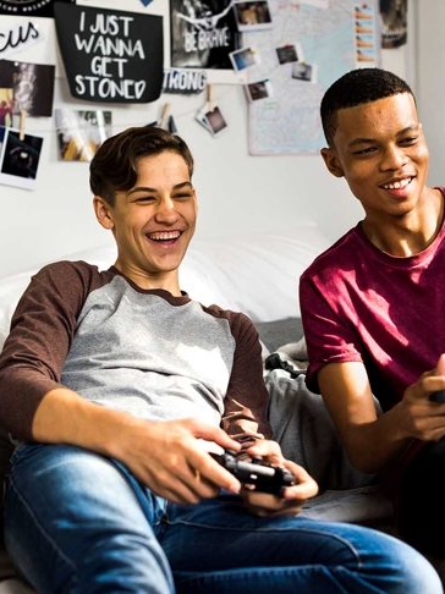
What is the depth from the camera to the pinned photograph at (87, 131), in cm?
267.4
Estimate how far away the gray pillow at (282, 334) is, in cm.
240.4
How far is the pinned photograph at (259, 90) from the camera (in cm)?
292.6
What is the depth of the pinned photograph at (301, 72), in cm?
300.2
